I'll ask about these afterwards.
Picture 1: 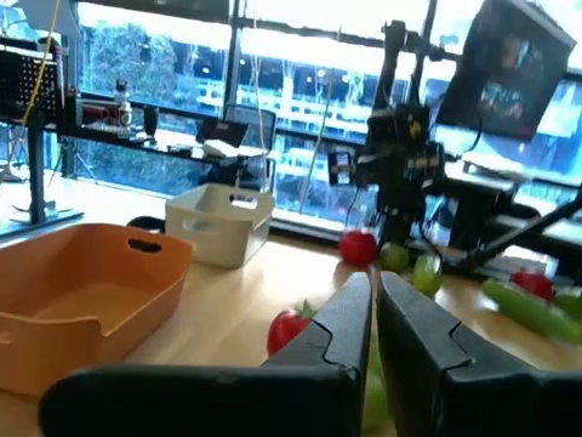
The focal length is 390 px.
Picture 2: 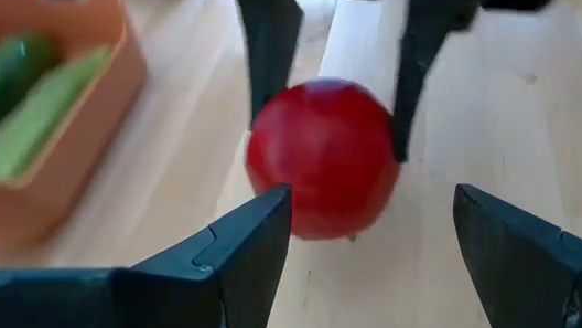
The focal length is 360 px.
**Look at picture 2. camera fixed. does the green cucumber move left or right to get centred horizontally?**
Right.

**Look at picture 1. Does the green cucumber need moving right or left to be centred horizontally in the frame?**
Left.

